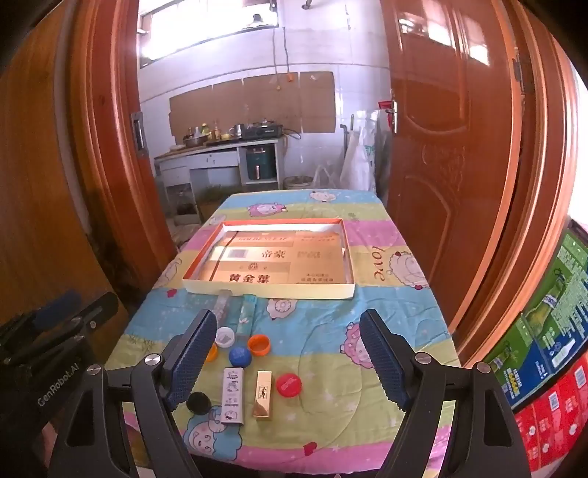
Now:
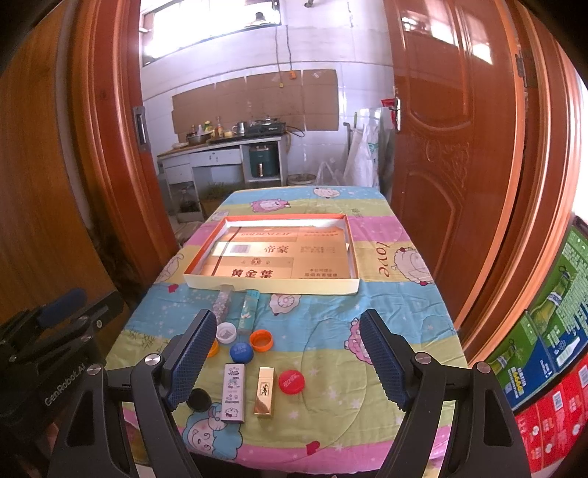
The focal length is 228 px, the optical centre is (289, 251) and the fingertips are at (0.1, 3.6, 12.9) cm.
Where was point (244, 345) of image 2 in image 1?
[243, 349]
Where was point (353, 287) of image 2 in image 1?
[349, 292]
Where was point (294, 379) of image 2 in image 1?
[291, 382]
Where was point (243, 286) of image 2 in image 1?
[241, 291]
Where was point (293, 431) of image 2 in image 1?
[290, 433]
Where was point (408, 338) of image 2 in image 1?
[407, 339]
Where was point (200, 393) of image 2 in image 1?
[200, 396]
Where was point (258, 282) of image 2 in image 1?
[255, 287]
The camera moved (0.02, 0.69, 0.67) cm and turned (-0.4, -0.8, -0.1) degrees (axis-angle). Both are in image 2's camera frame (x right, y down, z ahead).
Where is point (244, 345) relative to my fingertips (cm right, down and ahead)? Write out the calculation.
In image 1: (243, 349)
Lens distortion: small
With the camera's turn undone = (243, 349) rotated by (0.4, 0.8, 0.1) degrees = (246, 347)
Disparity in x = 246 - 244 = 2 px, too small to triangulate
Estimated depth ≈ 27.1 cm
Right of the camera ≈ -5.8 cm
Down from the camera ≈ 12.1 cm
From the fingertips = (right, down, depth) - fingertips = (-5.8, 12.1, 27.1) - (0.1, 3.6, 12.9) = (-5.9, 8.5, 14.2) cm
Is that point where the fingertips would close? no
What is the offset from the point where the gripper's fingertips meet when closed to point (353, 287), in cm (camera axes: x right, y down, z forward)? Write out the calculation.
In image 1: (349, 292)
Lens distortion: small
With the camera's turn undone = (349, 292) rotated by (0.4, 0.8, 0.1) degrees = (352, 291)
Disparity in y = 291 - 287 = 4 px, too small to triangulate
Estimated depth ≈ 33.6 cm
Right of the camera ≈ 9.8 cm
Down from the camera ≈ 5.5 cm
From the fingertips = (right, down, depth) - fingertips = (9.8, 5.5, 33.6) - (0.1, 3.6, 12.9) = (9.7, 1.9, 20.7) cm
Is that point where the fingertips would close? no
